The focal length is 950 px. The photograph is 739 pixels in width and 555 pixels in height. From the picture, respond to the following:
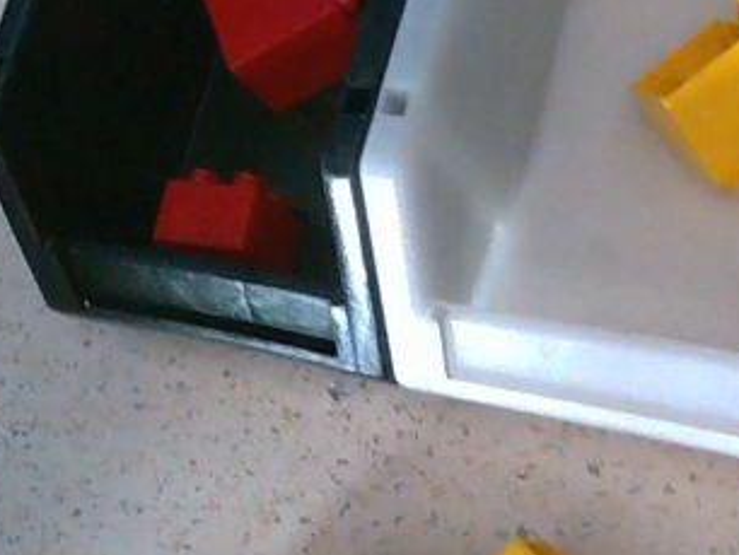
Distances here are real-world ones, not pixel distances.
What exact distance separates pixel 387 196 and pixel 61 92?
4.76 inches

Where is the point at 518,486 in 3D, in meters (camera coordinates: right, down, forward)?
(0.042, 0.058, 0.258)

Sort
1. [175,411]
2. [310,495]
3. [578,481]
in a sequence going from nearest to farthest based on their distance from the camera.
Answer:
[578,481] → [310,495] → [175,411]

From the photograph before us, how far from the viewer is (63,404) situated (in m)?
0.330

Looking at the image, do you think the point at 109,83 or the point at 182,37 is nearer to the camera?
the point at 109,83

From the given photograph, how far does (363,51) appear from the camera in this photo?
225 mm

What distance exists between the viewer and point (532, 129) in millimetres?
282

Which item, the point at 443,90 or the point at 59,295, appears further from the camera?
the point at 59,295

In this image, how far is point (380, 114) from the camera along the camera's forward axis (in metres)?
0.217

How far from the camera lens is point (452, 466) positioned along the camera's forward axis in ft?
0.878

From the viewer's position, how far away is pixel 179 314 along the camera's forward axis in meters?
0.281

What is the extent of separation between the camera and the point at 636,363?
0.213 metres

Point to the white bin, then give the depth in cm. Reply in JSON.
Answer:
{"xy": [636, 343], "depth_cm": 21.3}

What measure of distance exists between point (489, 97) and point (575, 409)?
0.083 m

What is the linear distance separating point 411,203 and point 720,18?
0.122 m

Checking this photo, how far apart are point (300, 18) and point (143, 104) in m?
0.060

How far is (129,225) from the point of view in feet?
1.036

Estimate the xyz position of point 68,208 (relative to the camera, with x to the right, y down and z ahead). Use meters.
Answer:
(-0.088, -0.020, 0.293)
